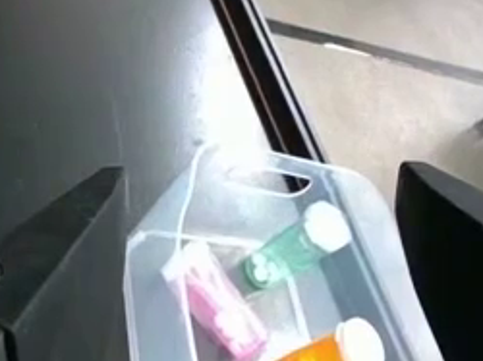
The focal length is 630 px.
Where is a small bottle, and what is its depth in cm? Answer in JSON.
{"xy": [321, 236], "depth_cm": 34.0}
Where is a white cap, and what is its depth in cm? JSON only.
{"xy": [360, 342], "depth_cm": 31.0}
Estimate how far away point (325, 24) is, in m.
2.50
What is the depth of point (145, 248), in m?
0.32
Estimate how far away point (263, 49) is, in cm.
50.7
